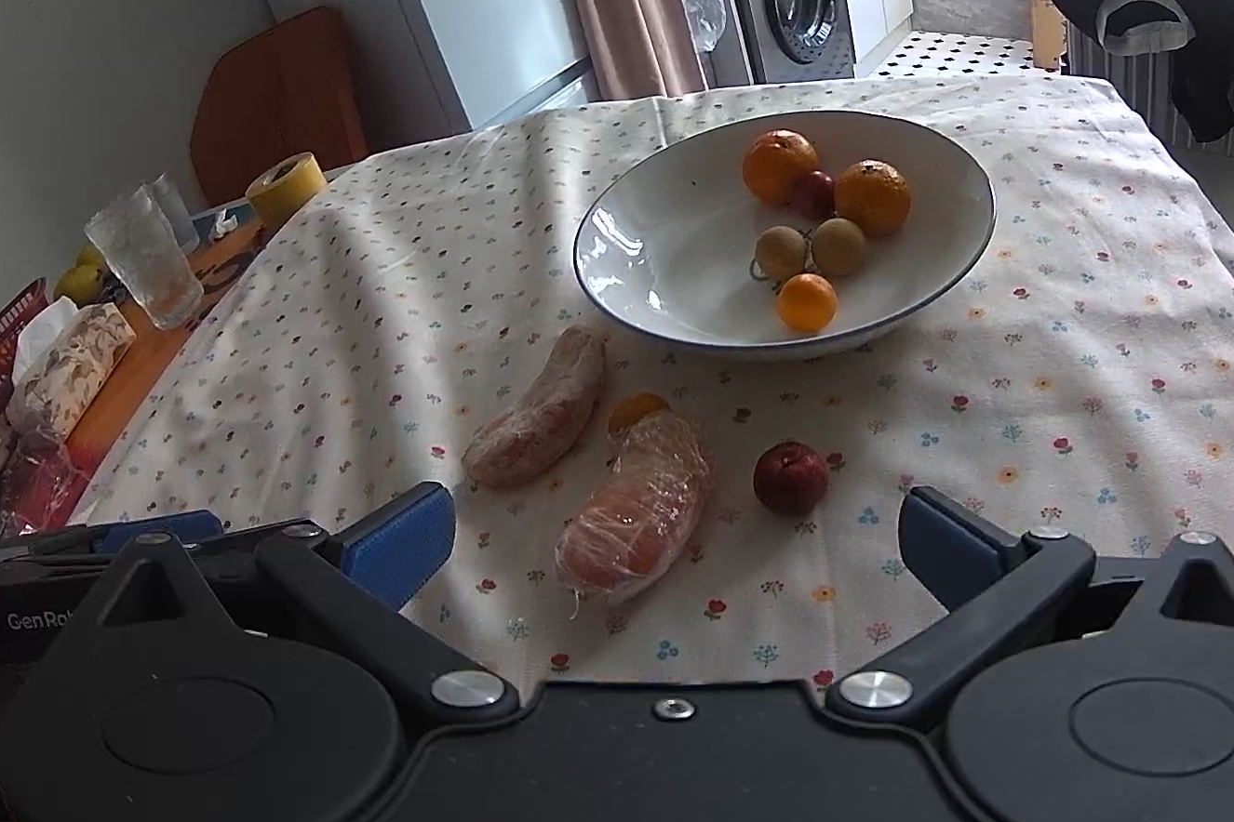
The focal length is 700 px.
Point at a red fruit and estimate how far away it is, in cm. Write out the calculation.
Location: (791, 475)
Endpoints: (760, 456), (820, 501)
Size in the image = √((820 - 760)² + (501 - 456)²) = 75 px
Real size ≈ 2.7 cm
Distance from the camera = focal length · real size / size in the image = 700 · 2.7 / 75 = 25.2 cm
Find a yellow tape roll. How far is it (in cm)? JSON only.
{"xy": [287, 180], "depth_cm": 57.6}
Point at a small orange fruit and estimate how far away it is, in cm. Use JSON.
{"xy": [637, 410], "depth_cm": 27.7}
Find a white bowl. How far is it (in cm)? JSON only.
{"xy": [654, 259], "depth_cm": 36.7}
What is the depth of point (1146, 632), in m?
0.056
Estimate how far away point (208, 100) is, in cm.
112.5
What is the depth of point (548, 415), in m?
0.281
